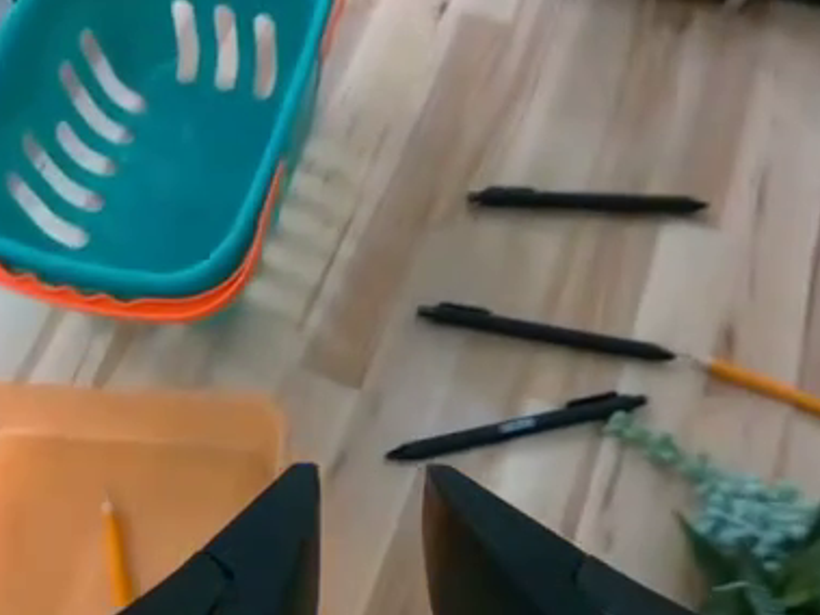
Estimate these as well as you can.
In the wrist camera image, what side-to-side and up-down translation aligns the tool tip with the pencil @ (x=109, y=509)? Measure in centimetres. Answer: Left 12 centimeters; down 14 centimeters
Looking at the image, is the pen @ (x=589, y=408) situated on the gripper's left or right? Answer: Right
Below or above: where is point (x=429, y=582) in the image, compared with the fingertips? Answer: Below
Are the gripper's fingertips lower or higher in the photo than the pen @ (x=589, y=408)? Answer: Lower
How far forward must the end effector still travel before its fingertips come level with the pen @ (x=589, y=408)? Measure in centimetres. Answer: 26 centimeters
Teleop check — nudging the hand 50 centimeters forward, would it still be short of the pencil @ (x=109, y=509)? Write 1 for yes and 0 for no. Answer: 0
